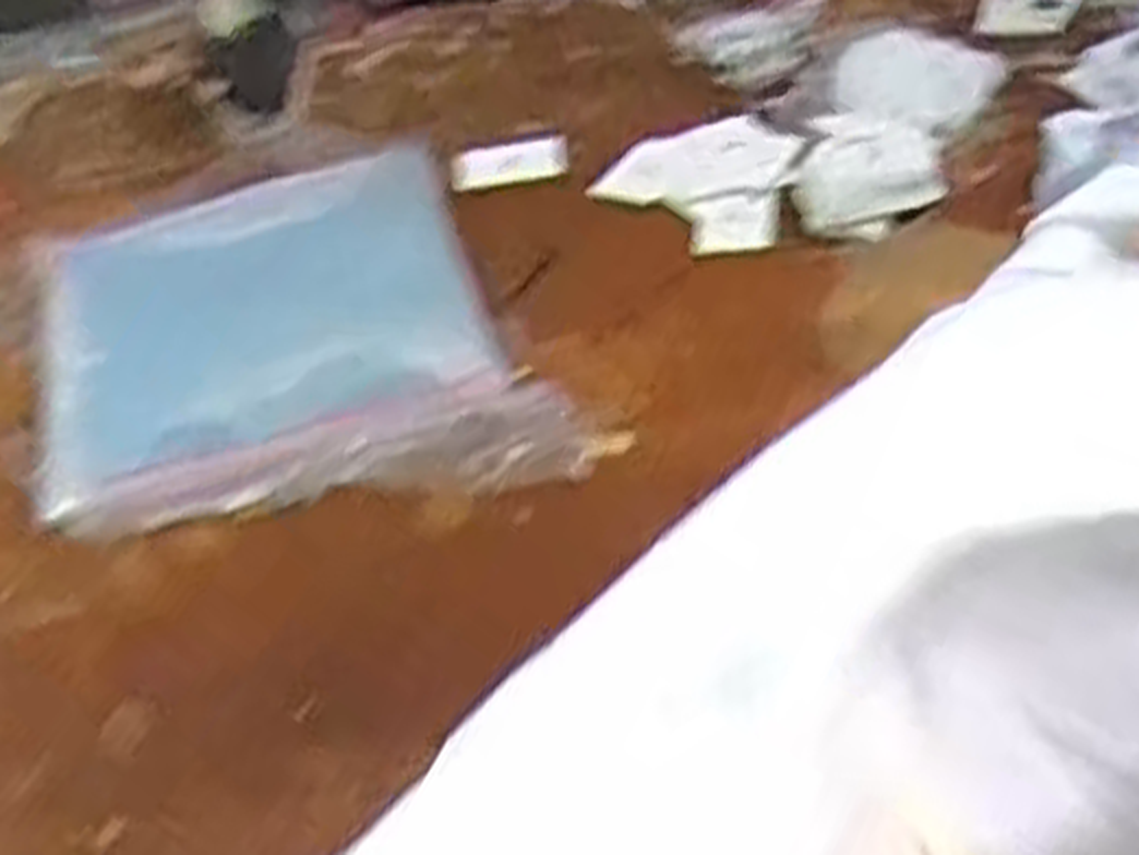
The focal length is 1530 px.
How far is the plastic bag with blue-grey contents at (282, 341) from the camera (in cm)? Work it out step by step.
Opposite edges: (35, 503), (590, 434)
Actual size ≈ 42.0 cm
Apparent size = √((590 − 35)² + (503 − 434)²) = 559 px
Distance = focal length × actual size / apparent size = 1530 × 42.0 / 559 = 115.0 cm
